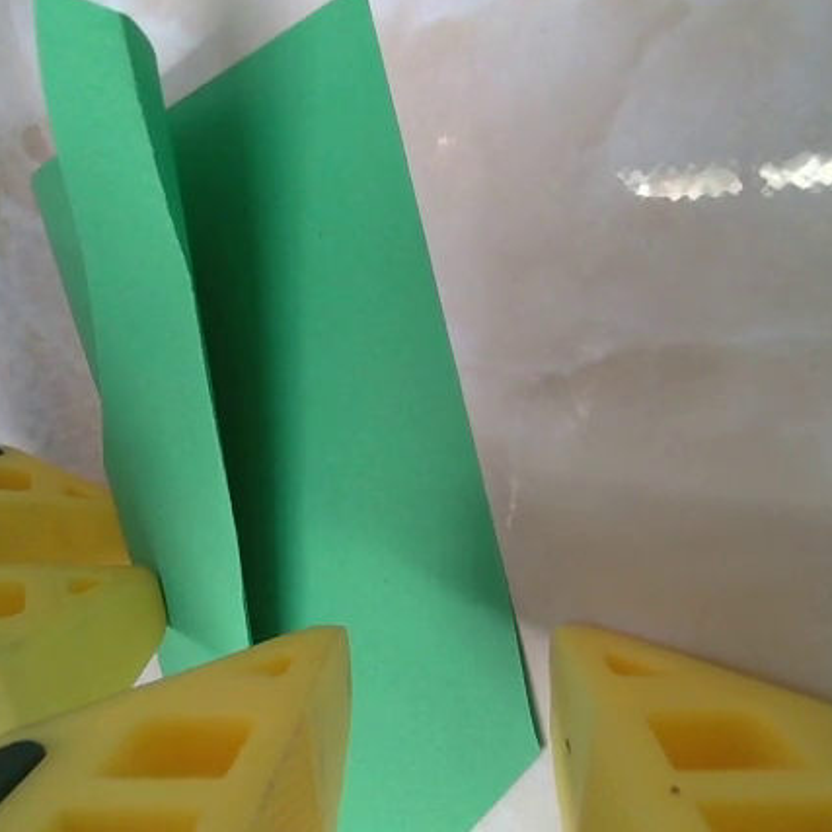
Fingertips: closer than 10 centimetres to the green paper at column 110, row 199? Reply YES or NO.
YES
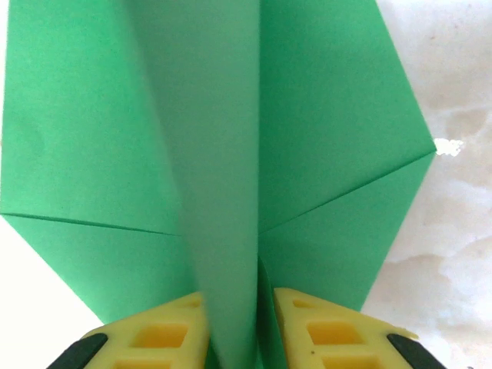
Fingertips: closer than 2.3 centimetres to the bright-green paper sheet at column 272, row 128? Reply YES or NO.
NO
